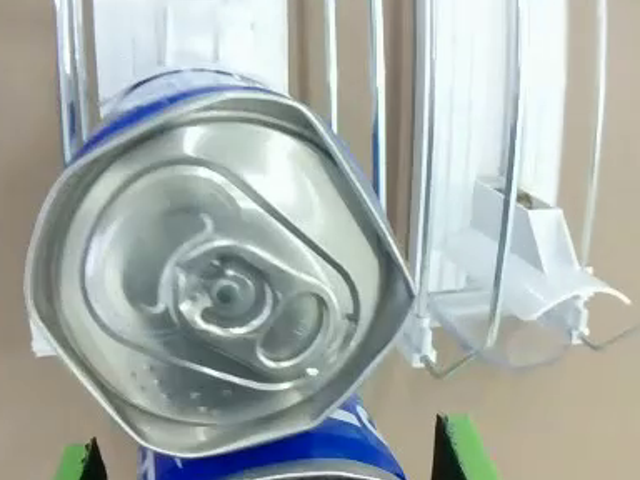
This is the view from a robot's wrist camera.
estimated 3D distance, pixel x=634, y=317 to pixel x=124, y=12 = 0.28 meters
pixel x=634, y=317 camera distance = 0.30 meters
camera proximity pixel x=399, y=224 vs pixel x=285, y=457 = pixel x=285, y=457
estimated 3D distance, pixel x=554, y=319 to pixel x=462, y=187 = 0.07 meters
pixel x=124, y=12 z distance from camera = 0.18 meters
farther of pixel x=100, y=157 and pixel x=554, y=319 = pixel x=554, y=319
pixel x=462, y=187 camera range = 0.23 meters
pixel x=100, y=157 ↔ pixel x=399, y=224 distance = 0.18 meters
